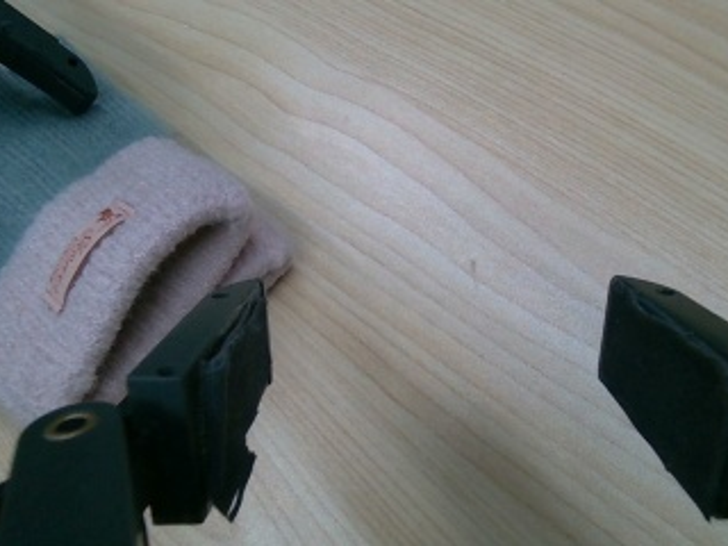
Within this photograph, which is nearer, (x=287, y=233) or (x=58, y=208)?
(x=58, y=208)

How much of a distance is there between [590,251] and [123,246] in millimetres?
135

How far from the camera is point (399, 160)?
175 millimetres

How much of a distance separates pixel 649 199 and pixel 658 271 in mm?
26

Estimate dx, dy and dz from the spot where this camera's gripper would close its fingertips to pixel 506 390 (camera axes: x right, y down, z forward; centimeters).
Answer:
(2.5, 2.5, 2.7)

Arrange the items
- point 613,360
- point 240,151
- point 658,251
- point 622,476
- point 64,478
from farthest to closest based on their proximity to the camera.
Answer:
point 240,151, point 658,251, point 622,476, point 613,360, point 64,478

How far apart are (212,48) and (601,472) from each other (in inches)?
8.28

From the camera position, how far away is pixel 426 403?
0.460 feet

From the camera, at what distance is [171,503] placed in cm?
6.8

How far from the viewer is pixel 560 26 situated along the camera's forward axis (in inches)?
7.54

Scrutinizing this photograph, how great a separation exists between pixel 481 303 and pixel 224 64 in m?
0.144

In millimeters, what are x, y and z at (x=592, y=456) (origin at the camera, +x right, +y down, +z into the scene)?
(62, 49, 129)

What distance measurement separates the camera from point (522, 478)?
0.424ft

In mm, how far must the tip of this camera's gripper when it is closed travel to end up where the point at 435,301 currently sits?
41

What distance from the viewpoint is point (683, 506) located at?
122 millimetres

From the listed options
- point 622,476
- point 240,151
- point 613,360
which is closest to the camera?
point 613,360

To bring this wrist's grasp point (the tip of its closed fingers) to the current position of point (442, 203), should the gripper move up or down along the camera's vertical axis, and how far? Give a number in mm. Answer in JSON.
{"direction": "up", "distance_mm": 32}

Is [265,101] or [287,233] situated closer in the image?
[287,233]

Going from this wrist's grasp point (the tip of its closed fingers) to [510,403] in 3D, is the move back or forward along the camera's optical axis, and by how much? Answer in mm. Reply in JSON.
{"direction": "forward", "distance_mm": 26}

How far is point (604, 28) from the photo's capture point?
0.189 metres

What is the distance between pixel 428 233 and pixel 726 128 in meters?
0.112

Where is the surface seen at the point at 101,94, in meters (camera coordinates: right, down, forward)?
(-0.100, -0.068, 0.193)

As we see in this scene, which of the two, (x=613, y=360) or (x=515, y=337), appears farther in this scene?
(x=515, y=337)

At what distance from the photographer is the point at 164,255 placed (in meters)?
0.131

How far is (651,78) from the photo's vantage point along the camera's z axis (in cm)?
17.7

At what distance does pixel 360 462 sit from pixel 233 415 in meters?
0.071

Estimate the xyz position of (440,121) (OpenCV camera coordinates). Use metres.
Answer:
(0.028, -0.056, 0.180)
